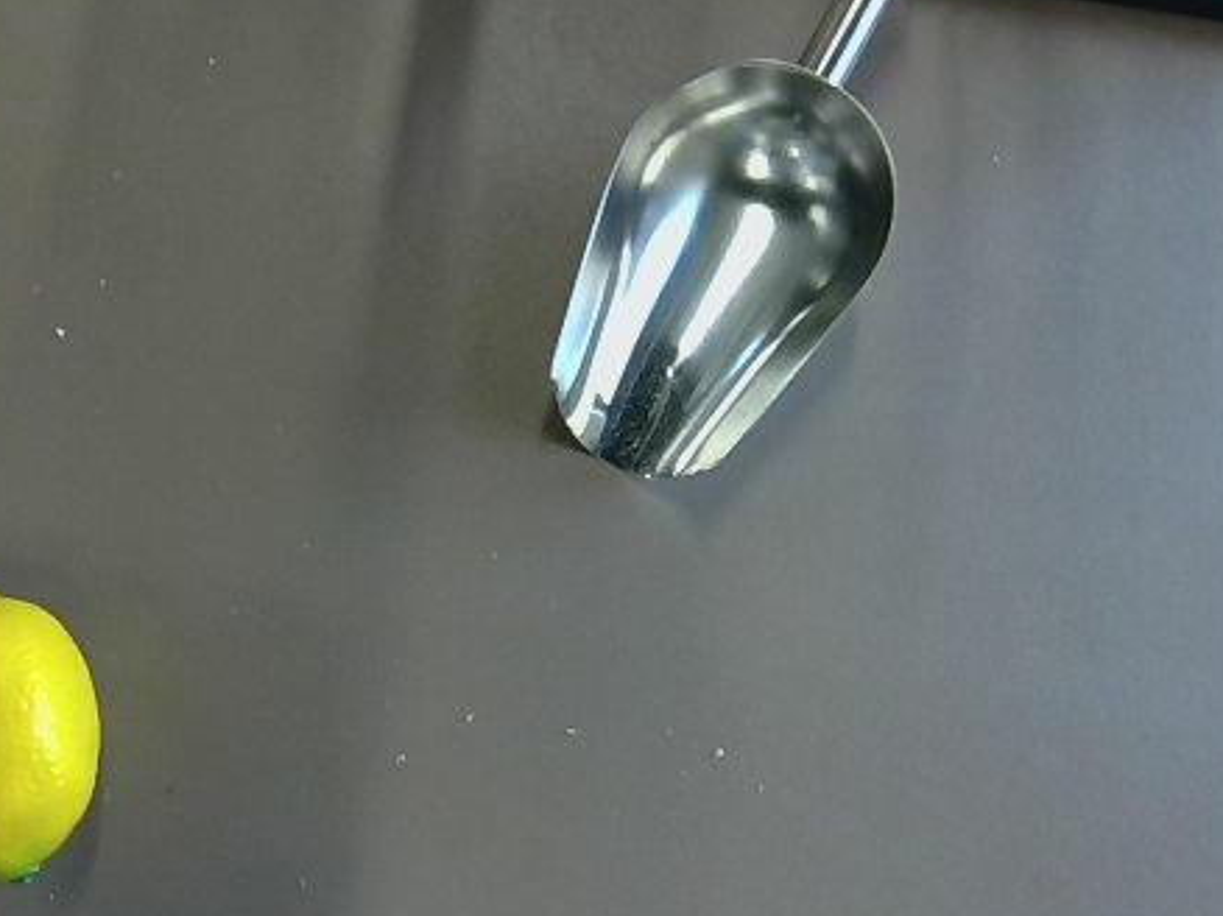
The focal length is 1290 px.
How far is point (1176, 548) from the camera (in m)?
0.464
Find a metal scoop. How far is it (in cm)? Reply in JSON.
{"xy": [721, 277], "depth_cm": 45.1}
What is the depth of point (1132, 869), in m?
0.440
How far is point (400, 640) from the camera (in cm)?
45.0
